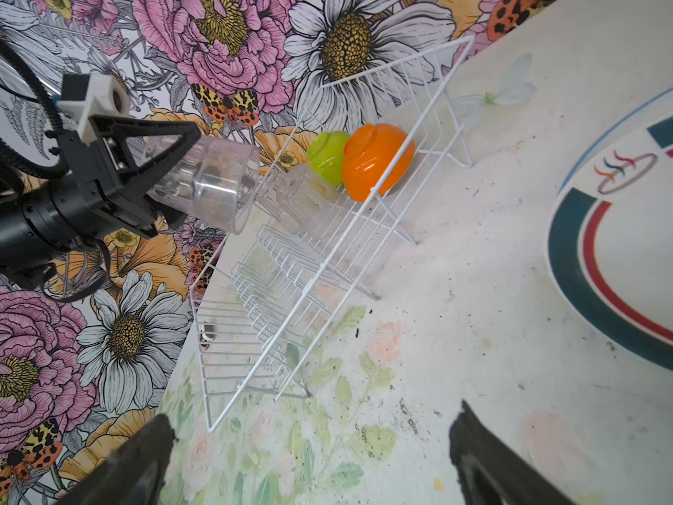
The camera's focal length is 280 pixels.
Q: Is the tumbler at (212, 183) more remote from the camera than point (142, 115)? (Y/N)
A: N
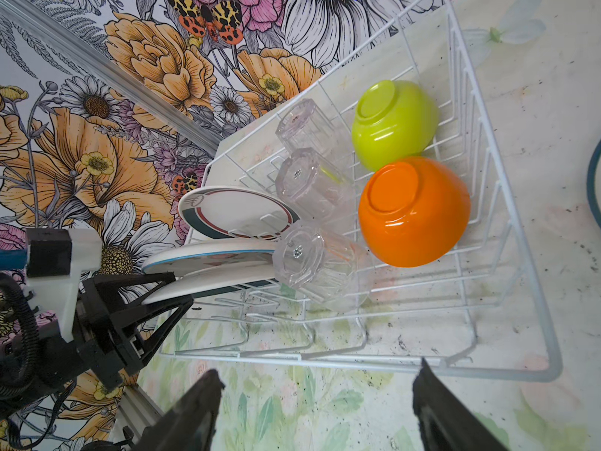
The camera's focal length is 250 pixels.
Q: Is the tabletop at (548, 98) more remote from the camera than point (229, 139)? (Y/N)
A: N
